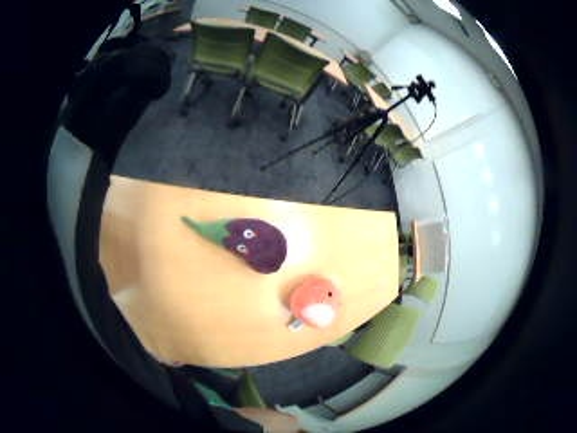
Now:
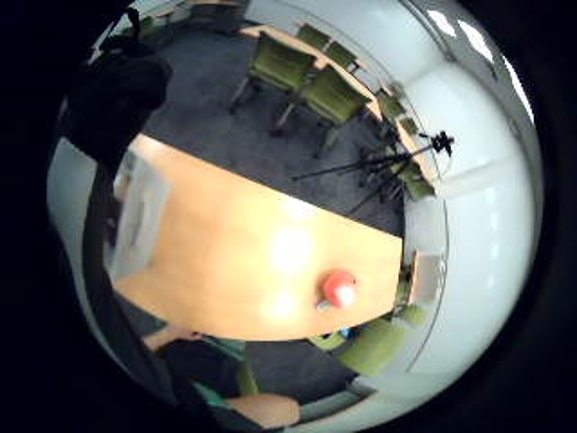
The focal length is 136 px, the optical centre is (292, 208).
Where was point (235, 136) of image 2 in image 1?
[190, 138]
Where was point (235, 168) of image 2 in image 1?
[195, 173]
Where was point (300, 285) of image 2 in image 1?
[257, 307]
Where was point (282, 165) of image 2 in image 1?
[246, 155]
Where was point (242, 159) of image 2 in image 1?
[201, 160]
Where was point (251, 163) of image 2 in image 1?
[211, 161]
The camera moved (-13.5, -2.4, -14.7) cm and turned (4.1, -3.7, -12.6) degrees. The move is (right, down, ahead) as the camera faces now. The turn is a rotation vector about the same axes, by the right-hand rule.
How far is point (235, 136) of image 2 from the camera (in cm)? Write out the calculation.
In image 1: (190, 138)
Lens distortion: too large to triangulate
Depth ~ 122.5 cm
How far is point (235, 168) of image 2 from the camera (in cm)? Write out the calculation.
In image 1: (195, 173)
Lens distortion: too large to triangulate
Depth ~ 115.0 cm
